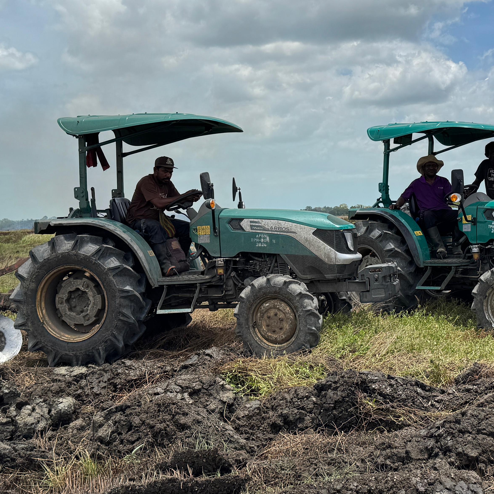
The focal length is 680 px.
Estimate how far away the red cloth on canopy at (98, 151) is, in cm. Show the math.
Edges: (91, 133), (103, 170)
Physical span ~ 41.8 cm
Span in the image = sqrt((103 - 91)**2 + (170 - 133)**2) = 39 px
Distance = focal length * physical span / span in the image = 680 * 41.8 / 39 = 728.8 cm
